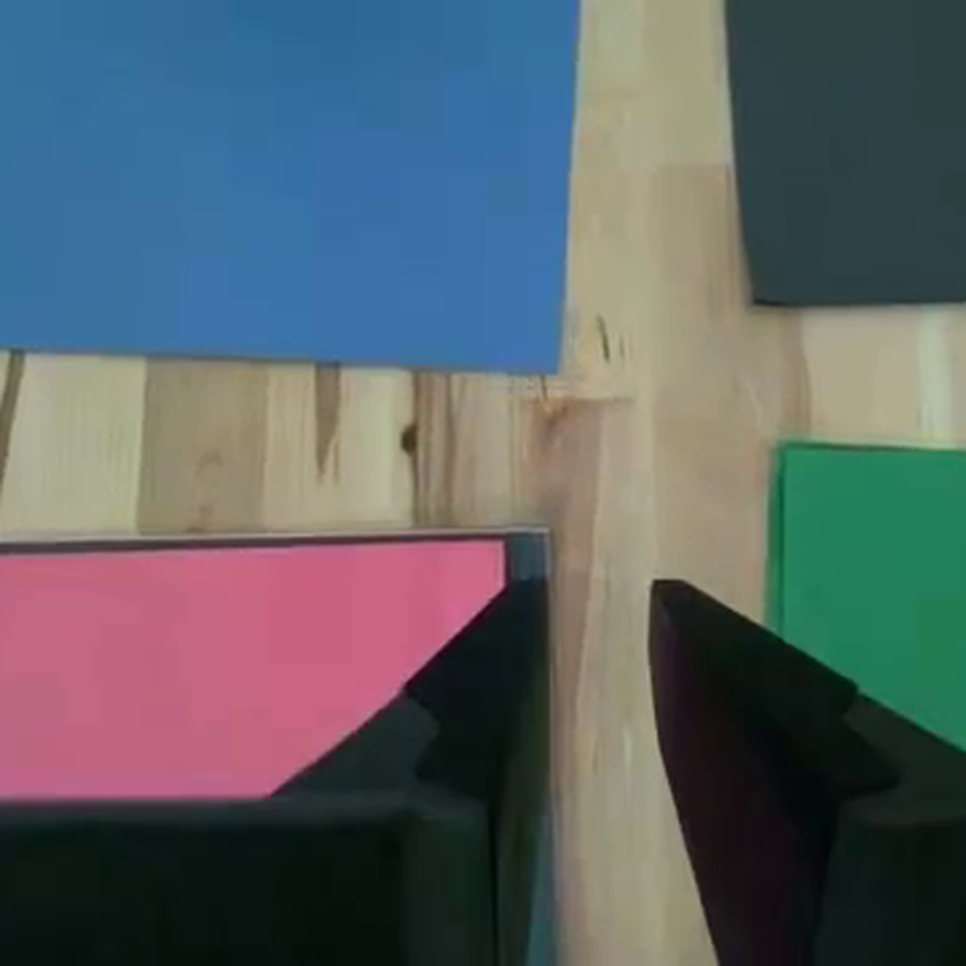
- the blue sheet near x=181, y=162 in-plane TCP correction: left by 134 mm and up by 55 mm
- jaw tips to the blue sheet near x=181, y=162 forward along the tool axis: 235 mm
